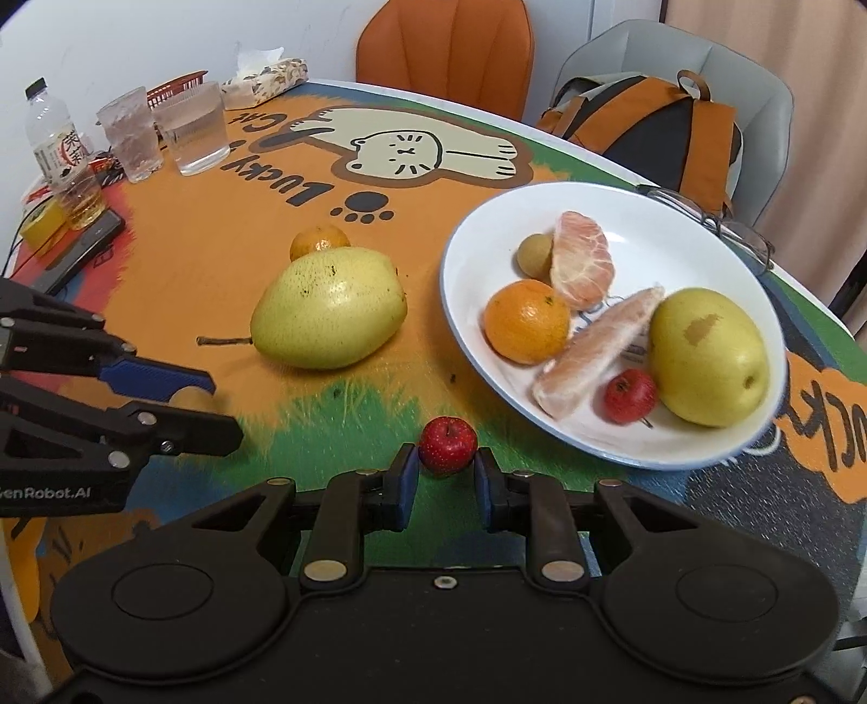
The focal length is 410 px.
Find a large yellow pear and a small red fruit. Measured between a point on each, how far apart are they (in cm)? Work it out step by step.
Large yellow pear: at (330, 308), depth ≈ 17.8 cm
Small red fruit: at (448, 445), depth ≈ 14.2 cm
Offset in the image plane ≈ 7.6 cm
Depth offset = 17.8 - 14.2 = 3.6 cm
Total distance = √(offset in the image plane² + depth offset²) = √(7.6² + 3.6²) = 8.4 cm
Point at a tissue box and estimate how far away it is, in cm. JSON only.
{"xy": [266, 79], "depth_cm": 49.8}
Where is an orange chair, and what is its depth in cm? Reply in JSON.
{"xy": [445, 48], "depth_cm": 84.2}
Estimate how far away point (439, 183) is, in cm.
32.6
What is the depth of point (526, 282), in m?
0.19
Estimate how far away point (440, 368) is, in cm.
21.4
